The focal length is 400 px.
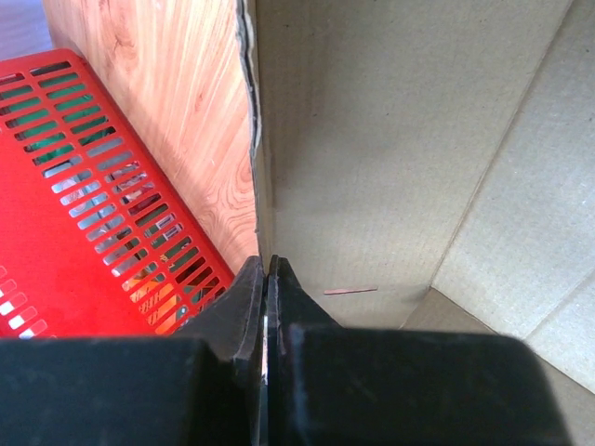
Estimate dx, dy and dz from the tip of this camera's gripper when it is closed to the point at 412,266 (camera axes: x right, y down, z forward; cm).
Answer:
(7.9, 0.6, 7.2)

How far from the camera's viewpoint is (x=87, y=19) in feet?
1.21

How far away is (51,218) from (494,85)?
39.0 centimetres

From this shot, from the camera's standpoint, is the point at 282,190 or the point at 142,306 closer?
the point at 282,190

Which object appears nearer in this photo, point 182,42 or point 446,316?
point 446,316

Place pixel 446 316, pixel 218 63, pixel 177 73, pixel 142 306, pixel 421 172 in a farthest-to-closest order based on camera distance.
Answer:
1. pixel 142 306
2. pixel 177 73
3. pixel 218 63
4. pixel 446 316
5. pixel 421 172

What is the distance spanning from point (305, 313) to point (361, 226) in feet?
0.35

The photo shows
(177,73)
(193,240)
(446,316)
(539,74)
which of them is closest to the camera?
(539,74)

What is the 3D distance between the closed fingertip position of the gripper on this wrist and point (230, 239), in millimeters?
274

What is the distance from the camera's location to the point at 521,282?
0.621 ft

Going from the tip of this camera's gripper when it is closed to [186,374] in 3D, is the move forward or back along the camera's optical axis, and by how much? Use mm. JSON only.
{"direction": "back", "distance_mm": 116}

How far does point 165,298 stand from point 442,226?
31.7 cm

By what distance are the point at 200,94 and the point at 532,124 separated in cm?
22.1

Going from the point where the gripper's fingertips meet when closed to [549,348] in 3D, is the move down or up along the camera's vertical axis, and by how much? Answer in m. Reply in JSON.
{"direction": "down", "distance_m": 0.041}

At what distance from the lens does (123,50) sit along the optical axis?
34.9cm

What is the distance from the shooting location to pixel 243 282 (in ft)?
0.38

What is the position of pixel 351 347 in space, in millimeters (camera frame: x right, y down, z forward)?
(5, 11, 34)

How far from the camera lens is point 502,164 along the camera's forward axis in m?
0.17

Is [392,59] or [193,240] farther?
[193,240]

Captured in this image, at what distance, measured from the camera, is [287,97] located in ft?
0.42

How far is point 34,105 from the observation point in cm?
39.1

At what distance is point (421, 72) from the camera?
145 mm

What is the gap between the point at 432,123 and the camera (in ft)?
0.54

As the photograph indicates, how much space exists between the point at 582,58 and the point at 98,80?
450mm

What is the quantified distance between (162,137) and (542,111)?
0.34 meters

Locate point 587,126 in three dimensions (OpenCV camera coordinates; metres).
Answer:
(0.097, -0.032, 0.140)

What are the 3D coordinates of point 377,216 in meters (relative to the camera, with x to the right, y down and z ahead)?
(0.038, -0.003, 0.194)
